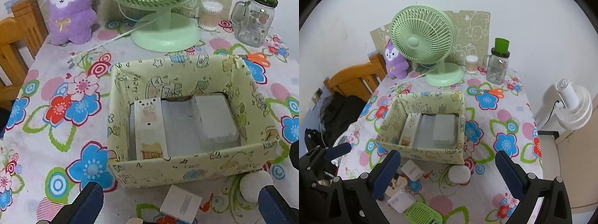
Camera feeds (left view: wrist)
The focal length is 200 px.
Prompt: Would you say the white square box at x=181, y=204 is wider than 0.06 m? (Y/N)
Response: N.

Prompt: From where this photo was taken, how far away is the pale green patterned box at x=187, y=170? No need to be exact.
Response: 0.22 m.

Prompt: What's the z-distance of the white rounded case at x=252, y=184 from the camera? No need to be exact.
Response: 0.27 m.

